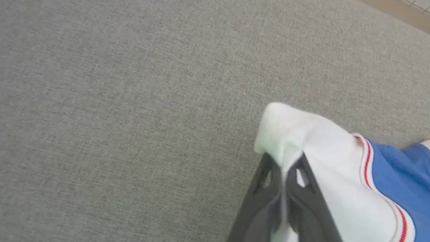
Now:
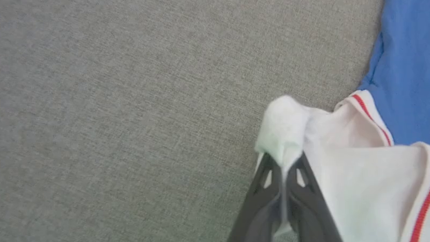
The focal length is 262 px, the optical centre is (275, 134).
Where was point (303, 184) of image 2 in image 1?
on the gripper
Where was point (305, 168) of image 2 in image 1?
on the gripper
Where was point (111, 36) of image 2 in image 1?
out of view
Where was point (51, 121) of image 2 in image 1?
out of view
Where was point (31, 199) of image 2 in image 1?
out of view
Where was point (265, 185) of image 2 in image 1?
on the gripper
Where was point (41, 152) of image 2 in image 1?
out of view
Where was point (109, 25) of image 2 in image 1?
out of view
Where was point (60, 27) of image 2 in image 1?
out of view
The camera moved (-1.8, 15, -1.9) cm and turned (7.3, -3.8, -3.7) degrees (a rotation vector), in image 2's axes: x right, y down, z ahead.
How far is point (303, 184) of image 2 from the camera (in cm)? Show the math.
Match in image 1: it moves with the camera, so can't triangulate
Depth by eye ≈ 8.5 cm
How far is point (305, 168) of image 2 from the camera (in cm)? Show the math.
Match in image 1: it moves with the camera, so can't triangulate
Depth by eye ≈ 8.8 cm
